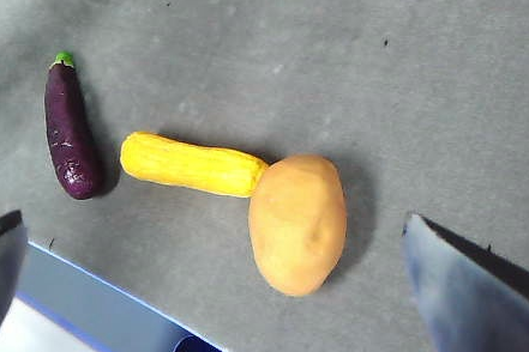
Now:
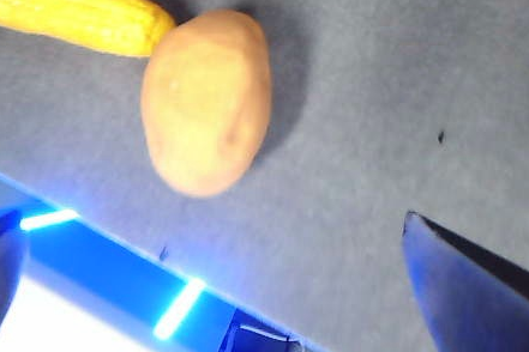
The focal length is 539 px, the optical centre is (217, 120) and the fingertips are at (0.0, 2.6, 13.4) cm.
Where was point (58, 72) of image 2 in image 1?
[187, 215]
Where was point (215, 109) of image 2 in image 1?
[302, 213]
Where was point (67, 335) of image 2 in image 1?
out of view
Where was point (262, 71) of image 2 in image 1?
[336, 193]
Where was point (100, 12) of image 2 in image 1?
[220, 162]
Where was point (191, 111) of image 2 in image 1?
[284, 216]
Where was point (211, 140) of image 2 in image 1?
[300, 237]
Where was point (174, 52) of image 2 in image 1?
[272, 177]
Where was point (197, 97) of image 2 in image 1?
[289, 205]
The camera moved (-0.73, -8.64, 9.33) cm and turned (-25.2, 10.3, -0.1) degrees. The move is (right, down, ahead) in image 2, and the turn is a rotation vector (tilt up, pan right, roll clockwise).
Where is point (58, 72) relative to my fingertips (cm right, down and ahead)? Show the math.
Match in image 1: (187, 215)
Lens distortion: small
Corrected for the turn = (187, 215) rotated by (25.2, -10.3, 0.1) degrees = (84, -28)
Parallax in y = -28 − 72 = -100 px
Pixels from centre = -28 − 120 = -148 px
Depth = (focal length × move down − pixels from centre × move ahead) / parallax = (539 × (-8.64) − (-148) × 9.33) / (-100) = (-4656.96 − (-1380.84)) / (-100) = -3276.12 / (-100) = 32.8 cm
Right of the camera = (x − centre x) × depth / focal length = (58 − 217) × 32.8 / 539 = -9.7 cm
Down from the camera = (y − centre y) × depth / focal length = (72 − 120) × 32.8 / 539 = -2.9 cm
Offset = (right, down, depth) − fingertips = (-9.7, -2.9, 32.8) − (0.0, 2.6, 13.4) = (-9.7, -5.5, 19.4) cm
Between the fingers? no
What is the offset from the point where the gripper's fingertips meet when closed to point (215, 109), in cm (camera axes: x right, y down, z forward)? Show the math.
Match in image 1: (302, 213)
Lens distortion: small
Corrected for the turn = (302, 213) rotated by (25.2, -10.3, 0.1) degrees = (204, -29)
Parallax in y = -29 − 109 = -138 px
Pixels from centre = -29 − 120 = -149 px
Depth = (focal length × move down − pixels from centre × move ahead) / parallax = (539 × (-8.64) − (-149) × 9.33) / (-138) = (-4656.96 − (-1390.17)) / (-138) = -3266.79 / (-138) = 23.7 cm
Right of the camera = (x − centre x) × depth / focal length = (215 − 217) × 23.7 / 539 = -0.1 cm
Down from the camera = (y − centre y) × depth / focal length = (109 − 120) × 23.7 / 539 = -0.5 cm
Offset = (right, down, depth) − fingertips = (-0.1, -0.5, 23.7) − (0.0, 2.6, 13.4) = (-0.1, -3.1, 10.3) cm
Between the fingers? no
